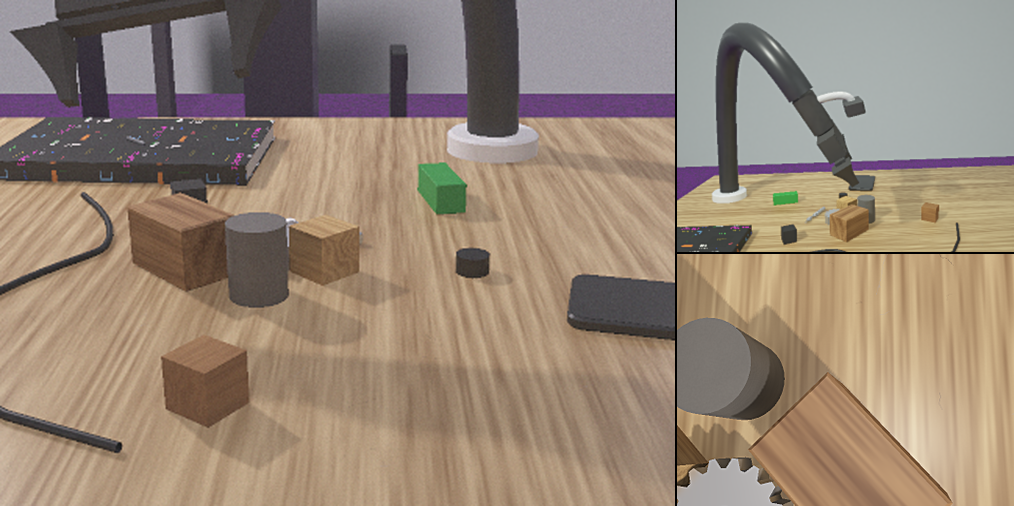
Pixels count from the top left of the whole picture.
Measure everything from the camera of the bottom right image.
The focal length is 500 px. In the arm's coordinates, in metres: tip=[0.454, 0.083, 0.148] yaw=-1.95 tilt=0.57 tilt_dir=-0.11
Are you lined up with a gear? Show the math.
Gear: at (737, 495)
Spot straight below the gripper: (871, 459)
Offset right in the picture ≈ -0.062 m
Offset up in the picture ≈ -0.016 m
Picture right, in the arm's axes = (cos(yaw), sin(yaw)) = (cos(-1.95), sin(-1.95)) = (-0.370, -0.929)
Picture up, in the arm's axes = (-sin(yaw), cos(yaw)) = (0.929, -0.370)
Move = offset right * picture right + offset up * picture up = -0.062 * (-0.370, -0.929) + (-0.016) * (0.929, -0.370) = (0.008, 0.064) m
Target = tip + move = (0.454, 0.083) + (0.008, 0.064) = (0.462, 0.147) m
Distance to move = sqrt(0.008^2 + 0.064^2) = 0.064 m
Lined up (within 0.02 m)? 0.064 >= 0.02, so no
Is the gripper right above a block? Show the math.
Block: at (849, 474)
Spot straight below the gripper: (871, 459)
Offset right in the picture ≈ -0.009 m
Offset up in the picture ≈ -0.006 m
Picture right, in the arm's axes = (cos(yaw), sin(yaw)) = (cos(-1.95), sin(-1.95)) = (-0.370, -0.929)
Picture up, in the arm's axes = (-sin(yaw), cos(yaw)) = (0.929, -0.370)
Move = offset right * picture right + offset up * picture up = -0.009 * (-0.370, -0.929) + (-0.006) * (0.929, -0.370) = (-0.002, 0.011) m
Target = tip + move = (0.454, 0.083) + (-0.002, 0.011) = (0.452, 0.094) m
Distance to move = sqrt((-0.002)^2 + 0.011^2) = 0.011 m
Lined up (within 0.02 m)? 0.011 < 0.02, so yes
